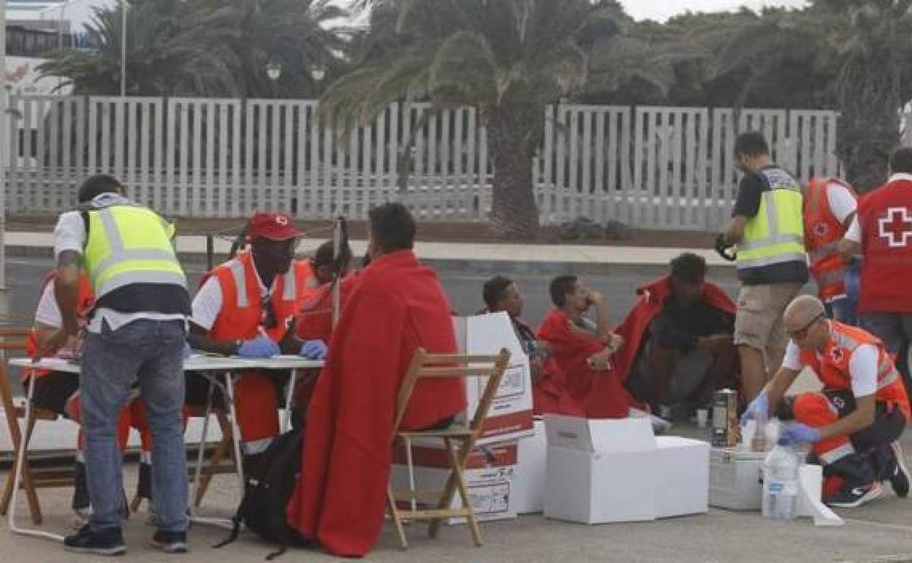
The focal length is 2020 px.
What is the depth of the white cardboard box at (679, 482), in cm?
929.7
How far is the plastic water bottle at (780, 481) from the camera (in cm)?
928.1
